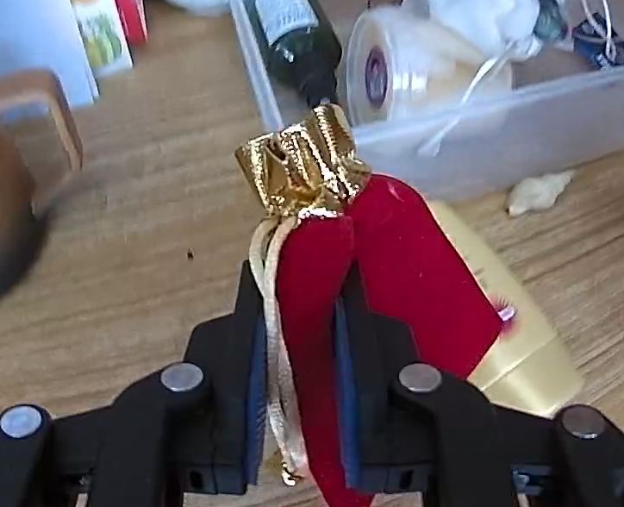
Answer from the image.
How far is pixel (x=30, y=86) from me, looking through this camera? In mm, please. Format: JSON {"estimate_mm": 169}
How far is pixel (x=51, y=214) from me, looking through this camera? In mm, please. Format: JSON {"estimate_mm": 247}
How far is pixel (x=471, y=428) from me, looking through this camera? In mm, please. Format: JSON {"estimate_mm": 70}
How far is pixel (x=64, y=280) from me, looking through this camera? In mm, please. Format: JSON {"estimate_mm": 230}
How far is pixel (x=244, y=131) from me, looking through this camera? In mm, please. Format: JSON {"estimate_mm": 272}
